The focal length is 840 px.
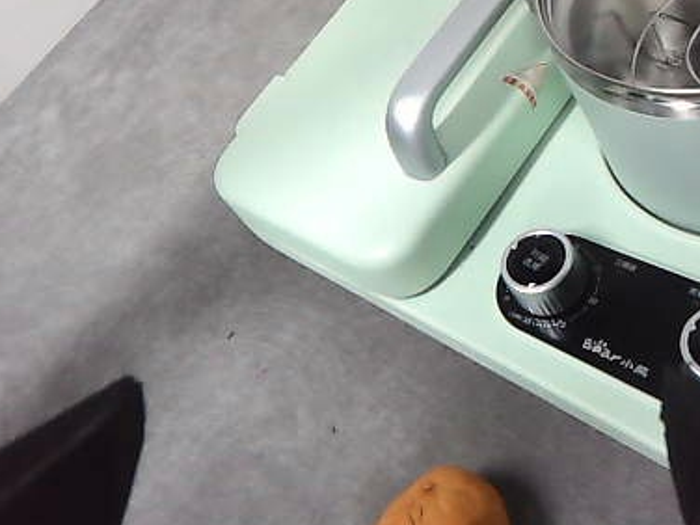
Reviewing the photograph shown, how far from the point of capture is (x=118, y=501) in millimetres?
117

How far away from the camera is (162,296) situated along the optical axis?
586 millimetres

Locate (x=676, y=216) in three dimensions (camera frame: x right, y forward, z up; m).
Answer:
(0.137, 0.344, 0.019)

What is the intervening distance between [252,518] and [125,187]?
32.9 centimetres

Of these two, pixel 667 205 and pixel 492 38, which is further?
pixel 492 38

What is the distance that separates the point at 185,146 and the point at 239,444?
280 millimetres

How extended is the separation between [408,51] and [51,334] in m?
0.344

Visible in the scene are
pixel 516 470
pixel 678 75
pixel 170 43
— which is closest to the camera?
pixel 678 75

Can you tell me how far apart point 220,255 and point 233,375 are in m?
0.099

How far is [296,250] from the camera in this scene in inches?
17.89

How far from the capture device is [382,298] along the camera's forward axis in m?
0.414

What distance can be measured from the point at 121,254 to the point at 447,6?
31.8 cm

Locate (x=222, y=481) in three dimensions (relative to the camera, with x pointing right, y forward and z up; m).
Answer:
(-0.069, 0.475, -0.119)

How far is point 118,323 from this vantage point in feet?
1.951

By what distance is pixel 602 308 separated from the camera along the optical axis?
34.8cm

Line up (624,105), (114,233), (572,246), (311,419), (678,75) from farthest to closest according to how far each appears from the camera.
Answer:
(114,233) → (311,419) → (572,246) → (678,75) → (624,105)

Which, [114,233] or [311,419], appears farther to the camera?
[114,233]

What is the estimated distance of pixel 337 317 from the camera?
1.625 ft

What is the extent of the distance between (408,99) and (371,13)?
0.134 m

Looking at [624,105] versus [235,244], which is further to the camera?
[235,244]

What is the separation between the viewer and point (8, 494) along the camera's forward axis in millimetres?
92

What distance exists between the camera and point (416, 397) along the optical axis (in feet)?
1.441

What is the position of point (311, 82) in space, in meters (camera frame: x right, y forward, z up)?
(-0.022, 0.479, 0.104)
